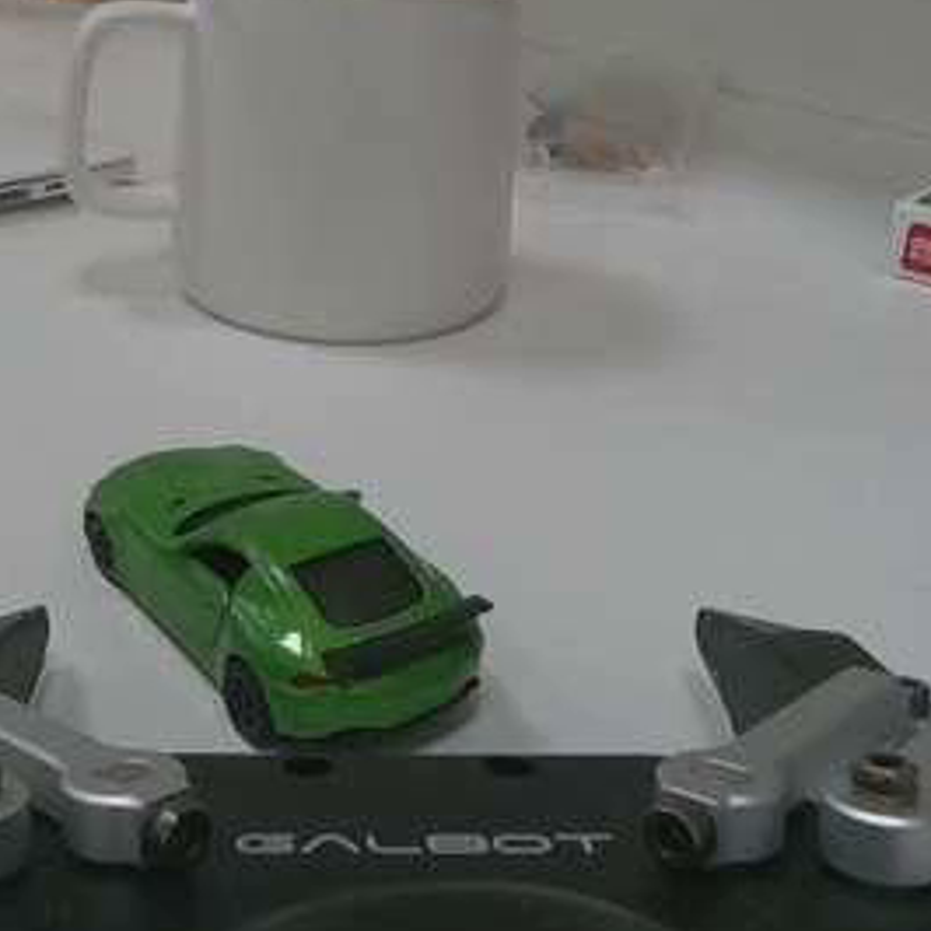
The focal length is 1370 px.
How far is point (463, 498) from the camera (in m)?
0.28
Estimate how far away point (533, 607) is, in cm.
24.3
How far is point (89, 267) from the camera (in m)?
0.39
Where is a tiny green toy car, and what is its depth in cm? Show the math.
Pixel: (320, 624)
Edge pixels: (211, 677), (356, 497)
Apparent size = √((356 - 211)² + (677 - 497)²) = 231 px
Physical size ≈ 3.6 cm
Distance = focal length × physical size / apparent size = 1370 × 3.6 / 231 = 21.4 cm
